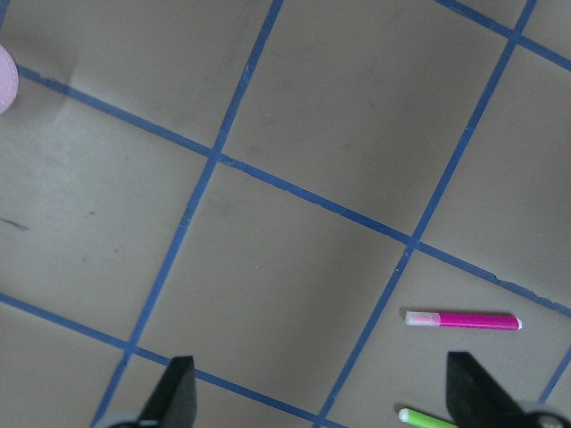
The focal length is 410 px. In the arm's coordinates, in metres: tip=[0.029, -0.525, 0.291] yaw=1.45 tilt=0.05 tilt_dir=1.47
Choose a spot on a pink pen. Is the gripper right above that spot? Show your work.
Pink pen: pixel (415, 318)
Going straight down, the gripper lands at: (286, 237)
Offset right in the picture ≈ 0.145 m
Offset up in the picture ≈ -0.098 m
Picture right, in the arm's axes = (cos(yaw), sin(yaw)) = (cos(1.45), sin(1.45)) = (0.121, 0.993)
Picture up, in the arm's axes = (-sin(yaw), cos(yaw)) = (-0.993, 0.121)
Move = offset right * picture right + offset up * picture up = 0.145 * (0.121, 0.993) + (-0.098) * (-0.993, 0.121) = (0.115, 0.132) m
Goal = tip + move = (0.029, -0.525) + (0.115, 0.132) = (0.144, -0.393) m
Distance to move = sqrt(0.115^2 + 0.132^2) = 0.175 m
Lined up (within 0.02 m)? 0.175 >= 0.02, so no
